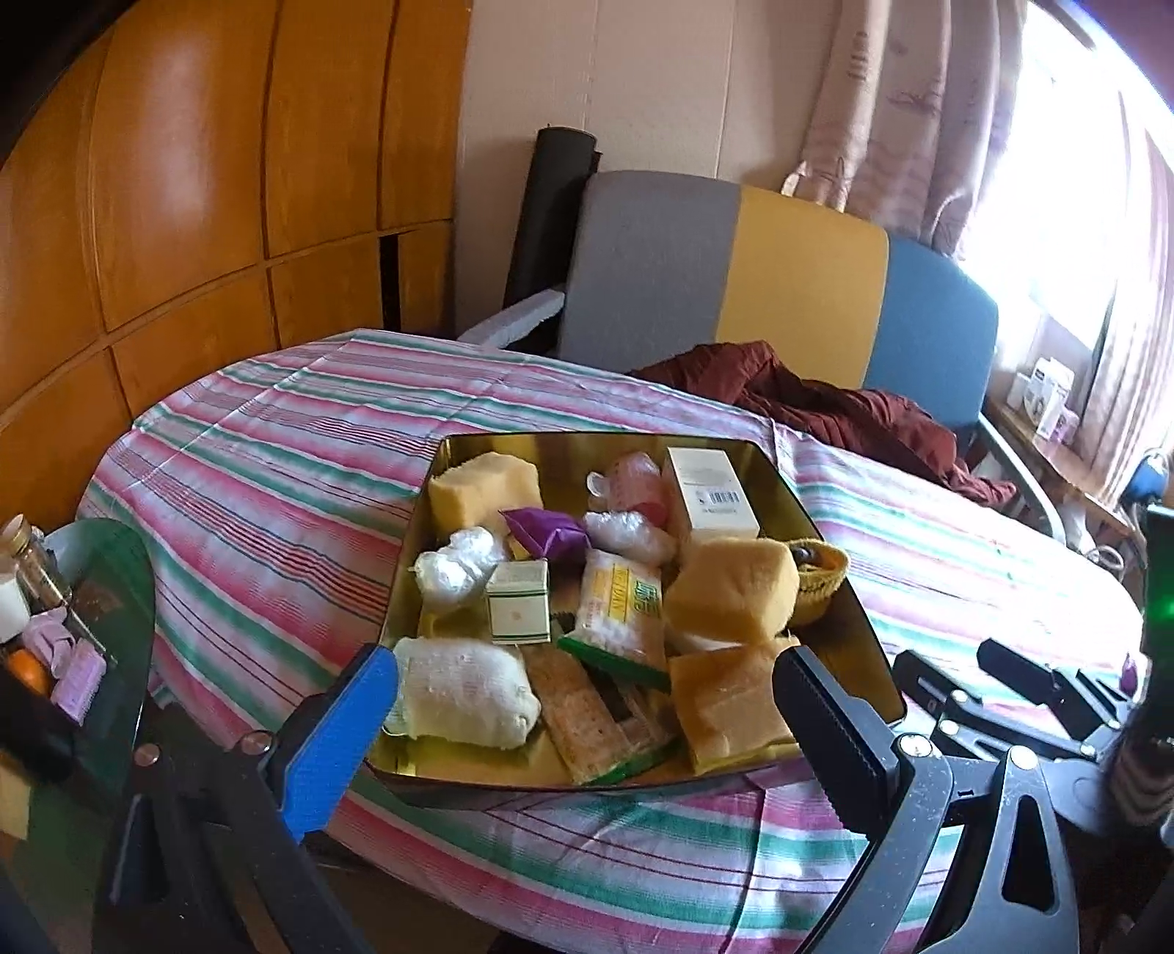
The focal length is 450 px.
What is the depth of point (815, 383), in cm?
64.4
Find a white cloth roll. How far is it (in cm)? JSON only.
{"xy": [463, 690], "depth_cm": 19.5}
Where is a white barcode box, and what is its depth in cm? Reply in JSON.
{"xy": [709, 494], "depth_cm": 31.7}
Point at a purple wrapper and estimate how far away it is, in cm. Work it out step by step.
Pixel: (551, 533)
Opposite edges: (509, 528), (589, 544)
Apparent size = sqrt((589 - 509)^2 + (544 - 528)^2) = 82 px
True size: about 5.5 cm
Depth = focal length * true size / apparent size = 450 * 5.5 / 82 = 30.2 cm
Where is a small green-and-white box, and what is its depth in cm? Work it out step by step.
Pixel: (518, 602)
Opposite edges: (487, 603), (549, 601)
Apparent size = sqrt((549 - 487)^2 + (603 - 601)^2) = 62 px
True size: about 3.1 cm
Depth = focal length * true size / apparent size = 450 * 3.1 / 62 = 22.5 cm
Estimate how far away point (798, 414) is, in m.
0.591
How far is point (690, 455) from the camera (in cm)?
35.4
